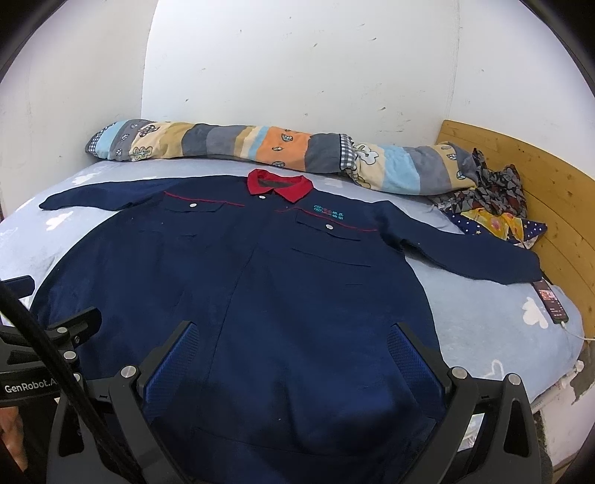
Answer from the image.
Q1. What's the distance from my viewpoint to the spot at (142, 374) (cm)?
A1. 6.2cm.

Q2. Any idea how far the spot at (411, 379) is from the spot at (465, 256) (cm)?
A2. 46.3cm.

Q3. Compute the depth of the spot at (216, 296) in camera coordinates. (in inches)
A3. 10.0in.

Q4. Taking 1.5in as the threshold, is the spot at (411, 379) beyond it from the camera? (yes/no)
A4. Yes.

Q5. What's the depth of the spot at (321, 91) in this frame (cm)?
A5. 103.7cm.

